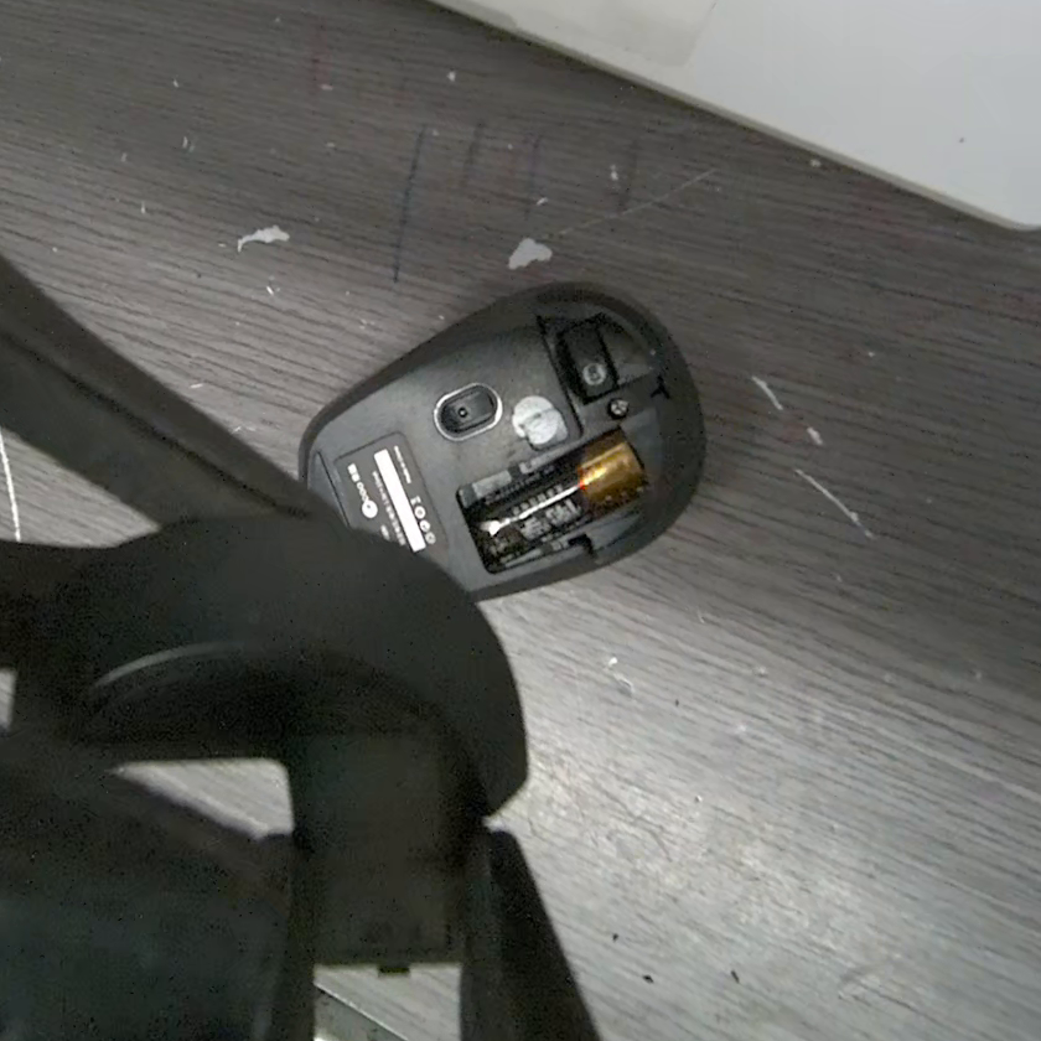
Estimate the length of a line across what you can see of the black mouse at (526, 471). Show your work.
True span ~ 6.0 cm
Edges: (439, 332), (589, 572)
Span in pixels = sqrt((589 - 439)**2 + (572 - 332)**2) = 283 px
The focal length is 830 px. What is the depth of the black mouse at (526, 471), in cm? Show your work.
Depth = focal length * true span / span in pixels = 830 * 6.0 / 283 = 17.6 cm
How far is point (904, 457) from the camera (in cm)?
18.7
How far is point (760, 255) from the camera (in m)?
0.197
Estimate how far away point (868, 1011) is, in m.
0.186
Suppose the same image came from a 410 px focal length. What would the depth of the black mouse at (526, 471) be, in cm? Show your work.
Depth = focal length * true span / span in pixels = 410 * 6.0 / 283 = 8.7 cm
